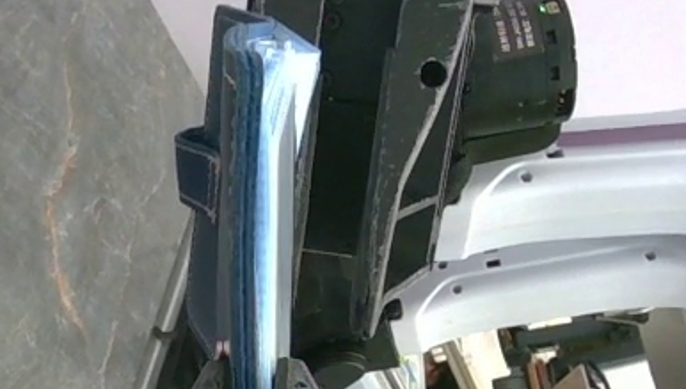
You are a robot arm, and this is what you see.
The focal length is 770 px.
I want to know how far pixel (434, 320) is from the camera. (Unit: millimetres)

Approx. 469 millimeters

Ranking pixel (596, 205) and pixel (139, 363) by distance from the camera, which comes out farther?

Pixel (139, 363)

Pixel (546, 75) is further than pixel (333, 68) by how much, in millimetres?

Approx. 90 millimeters

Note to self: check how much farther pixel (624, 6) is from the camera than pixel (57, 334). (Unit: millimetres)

Approx. 311 millimeters

